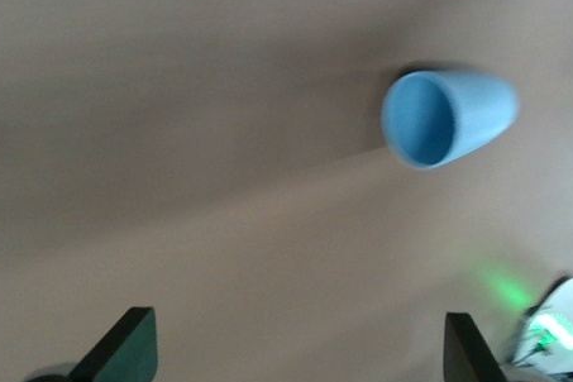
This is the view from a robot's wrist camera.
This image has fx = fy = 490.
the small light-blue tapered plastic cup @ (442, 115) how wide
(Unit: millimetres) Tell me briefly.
For the small light-blue tapered plastic cup @ (442, 115), the width is 72 millimetres.

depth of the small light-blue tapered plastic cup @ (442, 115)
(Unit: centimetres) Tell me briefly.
The z-distance from the camera to the small light-blue tapered plastic cup @ (442, 115) is 43.8 centimetres.

